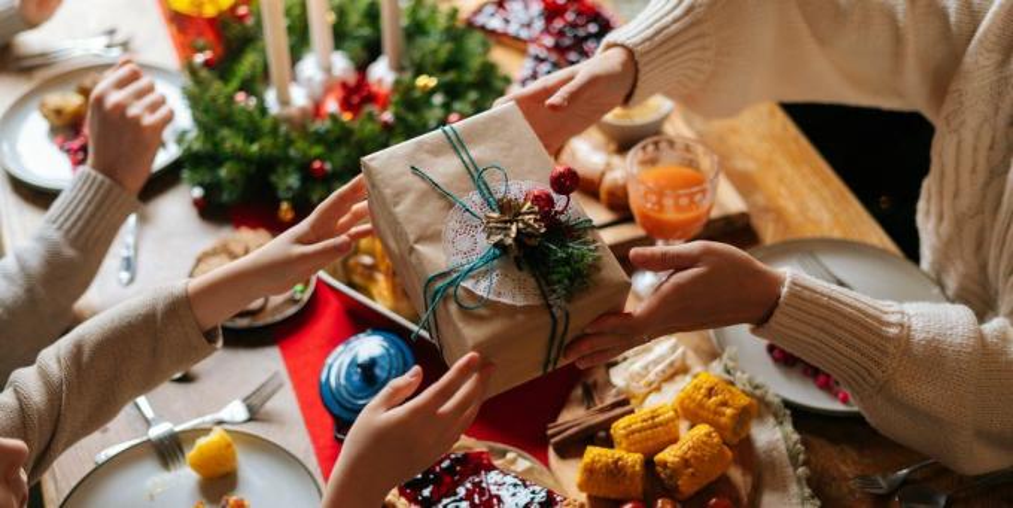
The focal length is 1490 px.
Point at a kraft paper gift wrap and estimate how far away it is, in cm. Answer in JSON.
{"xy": [425, 243], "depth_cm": 116.3}
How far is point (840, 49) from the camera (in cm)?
151.4
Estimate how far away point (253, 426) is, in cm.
136.2
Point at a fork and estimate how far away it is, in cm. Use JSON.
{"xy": [216, 417], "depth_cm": 135.3}
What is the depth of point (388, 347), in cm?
138.3
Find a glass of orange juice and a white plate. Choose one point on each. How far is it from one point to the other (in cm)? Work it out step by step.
Glass of orange juice: at (669, 194), depth ≈ 144.3 cm
White plate: at (851, 271), depth ≈ 147.8 cm
Offset in the image plane ≈ 19.9 cm
Depth offset = 147.8 - 144.3 = 3.5 cm
Straight-line distance = sqrt(offset in the image plane^2 + depth offset^2) = sqrt(19.9^2 + 3.5^2) = 20.2 cm
